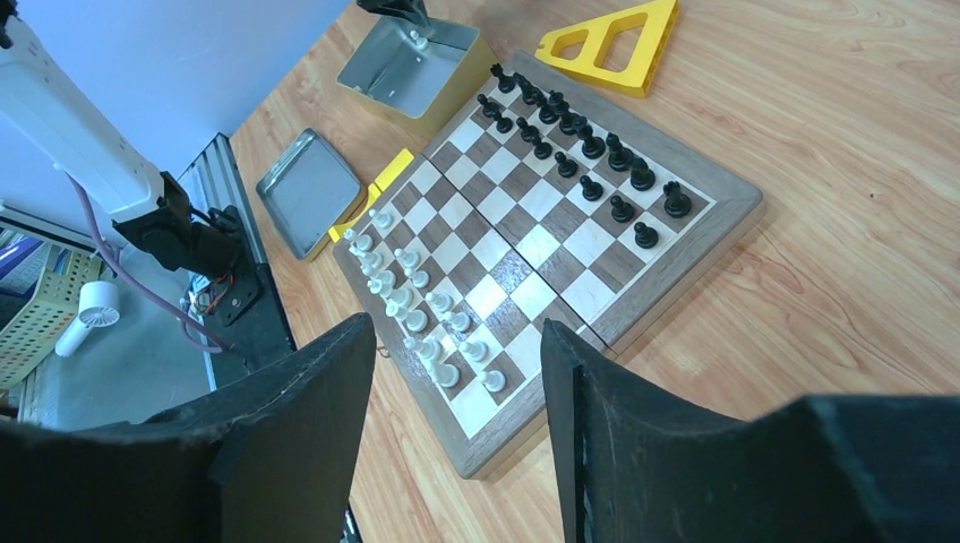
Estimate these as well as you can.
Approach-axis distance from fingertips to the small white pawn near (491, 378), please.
about 3.4 inches

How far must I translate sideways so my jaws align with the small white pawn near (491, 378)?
right by 0.7 inches

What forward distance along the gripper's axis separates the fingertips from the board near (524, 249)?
about 7.2 inches

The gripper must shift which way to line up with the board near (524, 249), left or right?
right

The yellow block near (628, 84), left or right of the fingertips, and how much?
right by 5.4 inches

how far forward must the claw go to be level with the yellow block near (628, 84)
about 12.0 inches

